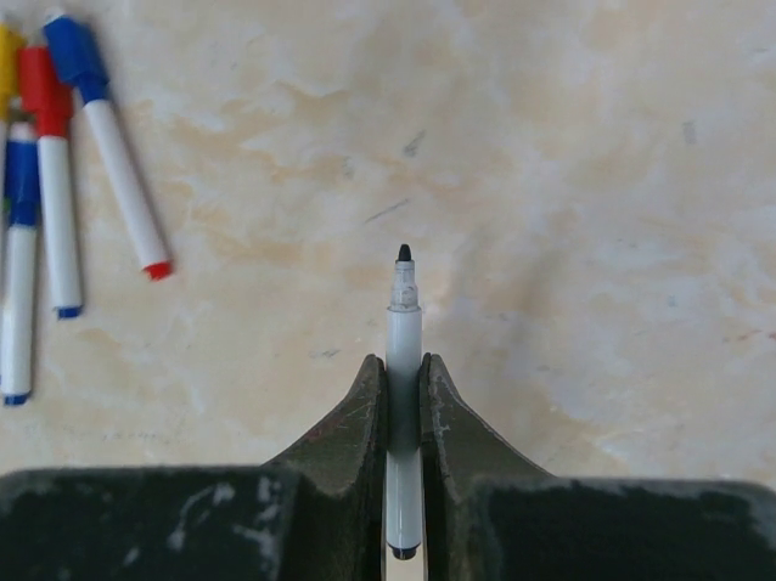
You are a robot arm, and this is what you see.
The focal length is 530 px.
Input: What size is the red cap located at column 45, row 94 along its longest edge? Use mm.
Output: 32 mm.
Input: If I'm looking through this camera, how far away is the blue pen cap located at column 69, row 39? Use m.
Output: 0.195 m.
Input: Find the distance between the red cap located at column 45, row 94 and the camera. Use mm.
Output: 198 mm.
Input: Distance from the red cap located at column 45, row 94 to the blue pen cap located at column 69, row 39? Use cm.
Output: 2.3 cm.
